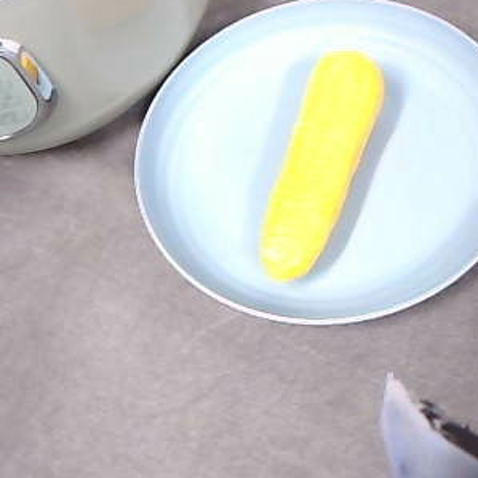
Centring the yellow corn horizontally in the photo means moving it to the left.
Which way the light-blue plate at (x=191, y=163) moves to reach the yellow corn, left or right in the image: right.
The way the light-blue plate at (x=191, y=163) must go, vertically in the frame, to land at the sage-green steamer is up.
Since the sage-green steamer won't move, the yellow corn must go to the left in the image to meet it.
